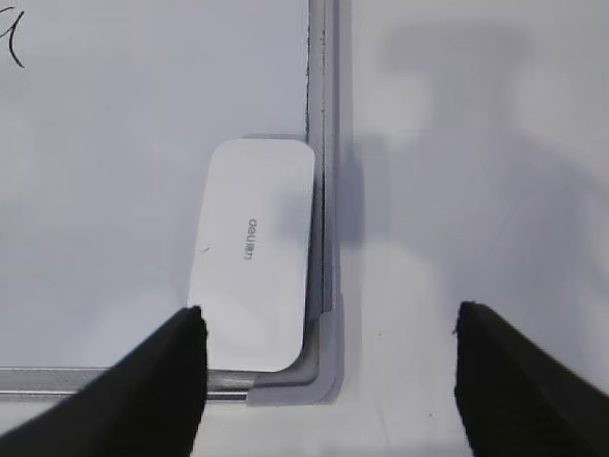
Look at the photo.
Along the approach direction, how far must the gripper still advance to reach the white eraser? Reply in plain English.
Depth-wise, along the approach, the white eraser lies in front of the fingers by 15.3 cm.

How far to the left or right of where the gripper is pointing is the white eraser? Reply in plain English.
For the fingers to line up with the white eraser, the hand should shift 3.8 cm to the left.

